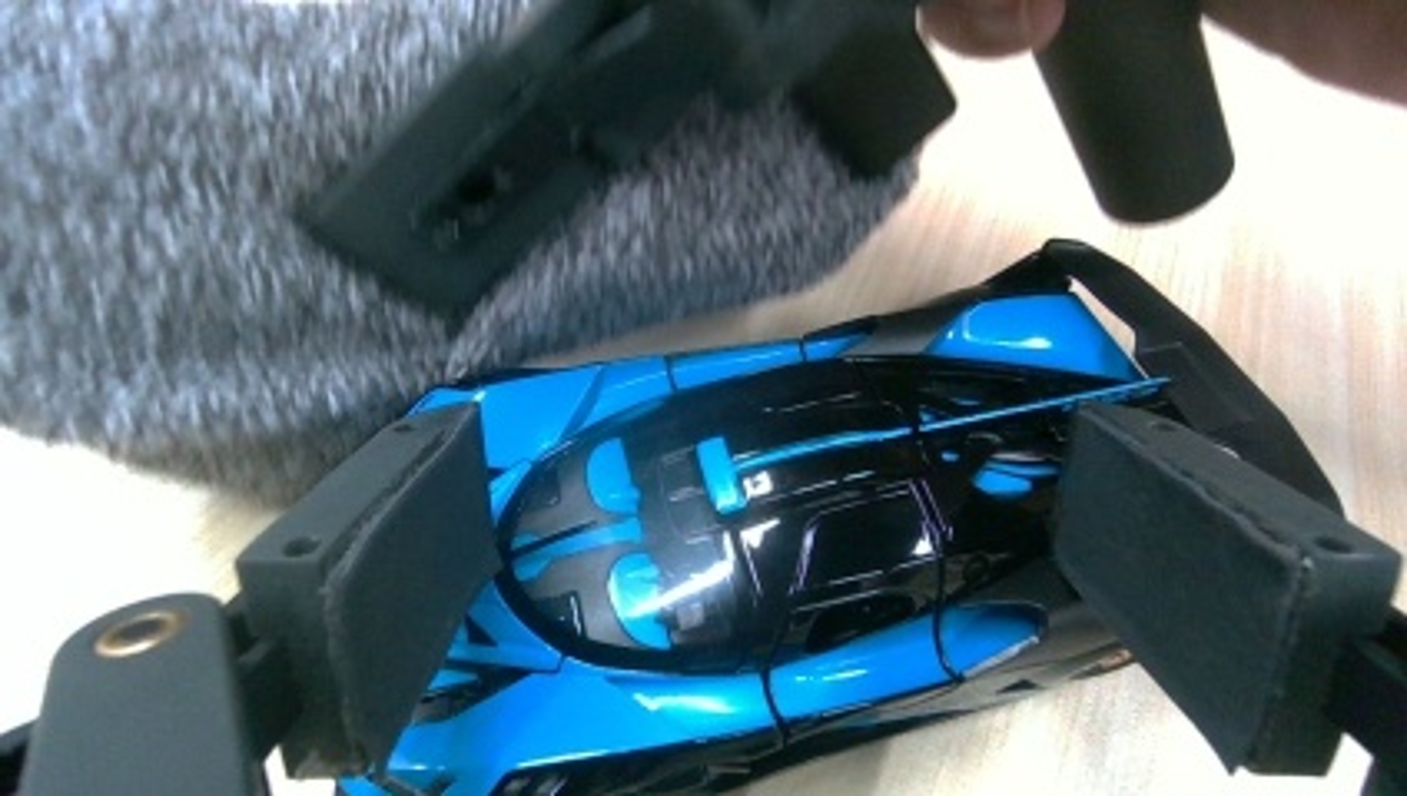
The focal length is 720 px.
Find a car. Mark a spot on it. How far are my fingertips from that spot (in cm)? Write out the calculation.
Where the fingertips would meet: at (765, 446), depth ≈ 11.4 cm
Car: at (778, 588), depth ≈ 9.3 cm
Ahead = object depth - fingertip depth = 9.3 - 11.4 = -2.1 cm
Right of the fingertips ≈ 0.0 cm
Down from the fingertips ≈ 1.7 cm
Total distance = √(ahead² + right² + down²) = √((-2.1)² + 0.0² + 1.7²) = 2.7 cm
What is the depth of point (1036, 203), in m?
0.20
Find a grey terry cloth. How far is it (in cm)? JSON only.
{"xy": [207, 356], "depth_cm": 10.3}
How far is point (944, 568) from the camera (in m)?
0.10
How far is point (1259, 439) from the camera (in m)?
0.10
